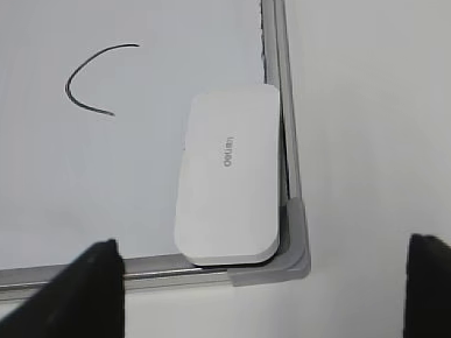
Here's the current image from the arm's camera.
- Along the tool's pointing axis, how far past the tip is the eraser at (230,175) in mm? Roughly is fine. Tell me briefly.
- 199 mm forward.
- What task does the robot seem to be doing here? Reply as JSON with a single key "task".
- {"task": "wiping a mark off a whiteboard with an eraser"}
- Tell me the sideways distance I'd have to cover to line up with the eraser at (230,175). (in mm) Roughly is fine. Tell me briefly.
- Best guess: 15 mm to the left.
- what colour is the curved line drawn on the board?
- Black
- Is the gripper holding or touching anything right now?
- No, nothing
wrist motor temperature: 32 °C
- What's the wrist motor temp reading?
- The wrist motor temperature is 32 °C.
